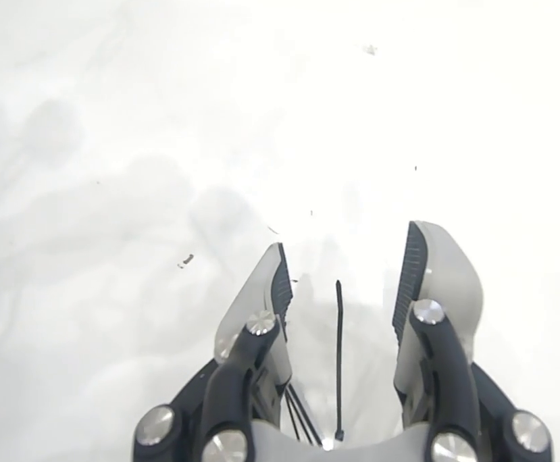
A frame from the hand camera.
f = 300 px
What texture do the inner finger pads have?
The inner pads are dark with fine parallel ridges.
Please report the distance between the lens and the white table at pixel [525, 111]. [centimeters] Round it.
18 cm
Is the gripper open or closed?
The gripper is open, with a wide gap between its fingers.
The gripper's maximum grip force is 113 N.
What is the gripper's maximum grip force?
113 N
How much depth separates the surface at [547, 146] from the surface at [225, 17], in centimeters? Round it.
11 cm
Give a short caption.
Gripper above a white surface with thin black strips
